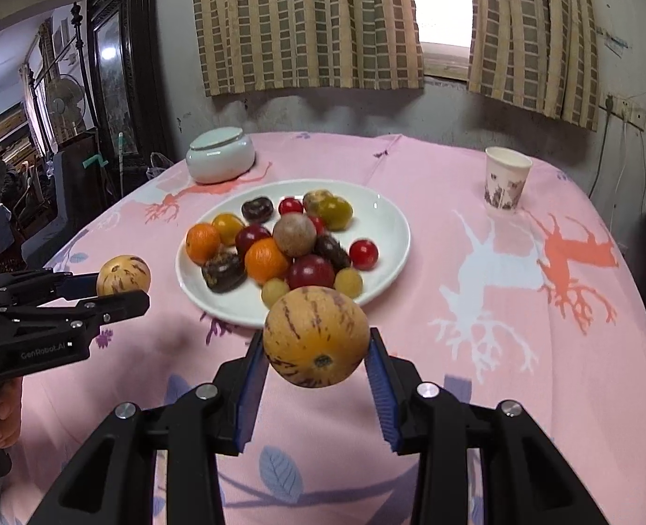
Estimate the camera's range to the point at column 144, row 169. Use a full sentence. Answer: From where the picture was taken, the point at column 144, row 169 is about 127cm away.
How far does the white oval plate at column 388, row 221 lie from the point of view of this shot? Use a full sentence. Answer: Along the camera's viewing axis, the white oval plate at column 388, row 221 is 33cm out.
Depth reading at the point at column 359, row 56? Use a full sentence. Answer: The point at column 359, row 56 lies at roughly 75cm from the camera.
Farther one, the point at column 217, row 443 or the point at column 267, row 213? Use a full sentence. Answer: Of the point at column 217, row 443 and the point at column 267, row 213, the more distant from the viewpoint is the point at column 267, row 213.
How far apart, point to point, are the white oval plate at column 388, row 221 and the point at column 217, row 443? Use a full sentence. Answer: The Euclidean distance from the white oval plate at column 388, row 221 to the point at column 217, row 443 measures 30cm.
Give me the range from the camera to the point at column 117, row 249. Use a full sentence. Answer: The distance between the camera and the point at column 117, row 249 comes out to 36cm.
